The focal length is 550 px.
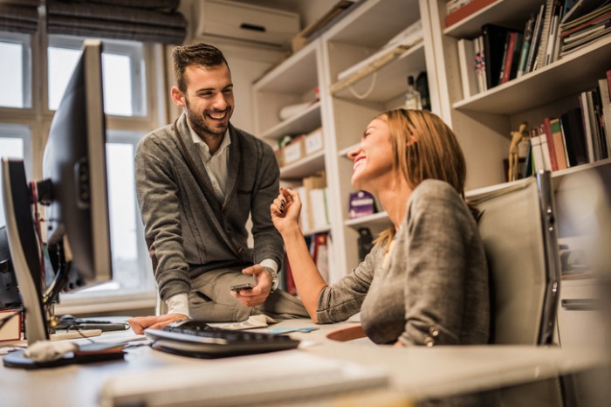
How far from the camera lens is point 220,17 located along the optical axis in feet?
11.8

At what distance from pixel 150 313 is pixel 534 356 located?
126 inches

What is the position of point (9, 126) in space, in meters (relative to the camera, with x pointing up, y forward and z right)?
(0.48, 3.43, -1.85)

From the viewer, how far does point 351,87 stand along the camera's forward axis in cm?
302

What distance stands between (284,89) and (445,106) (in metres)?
1.75

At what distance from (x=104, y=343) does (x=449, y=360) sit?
0.59 metres

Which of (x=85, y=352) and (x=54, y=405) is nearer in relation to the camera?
(x=54, y=405)

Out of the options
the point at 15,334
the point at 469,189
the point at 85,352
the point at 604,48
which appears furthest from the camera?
the point at 469,189

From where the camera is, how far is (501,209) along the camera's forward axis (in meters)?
0.96

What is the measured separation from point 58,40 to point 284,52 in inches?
60.9

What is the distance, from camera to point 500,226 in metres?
0.94

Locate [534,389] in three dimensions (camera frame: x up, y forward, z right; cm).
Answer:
(-27, 79, 33)

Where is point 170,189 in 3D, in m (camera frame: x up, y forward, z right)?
(0.04, 1.67, -0.41)

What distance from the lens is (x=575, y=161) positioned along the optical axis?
198 cm

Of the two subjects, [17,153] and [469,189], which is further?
[17,153]

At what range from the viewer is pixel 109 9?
3.38 meters

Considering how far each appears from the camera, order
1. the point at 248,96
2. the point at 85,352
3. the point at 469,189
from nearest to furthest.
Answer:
the point at 85,352, the point at 469,189, the point at 248,96

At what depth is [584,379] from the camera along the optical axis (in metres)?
0.72

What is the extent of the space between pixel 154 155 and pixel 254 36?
2.31m

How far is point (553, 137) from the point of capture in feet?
6.78

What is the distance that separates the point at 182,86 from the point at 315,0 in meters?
2.28

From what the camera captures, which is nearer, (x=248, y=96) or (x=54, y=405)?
(x=54, y=405)

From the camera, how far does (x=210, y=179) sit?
5.84 ft
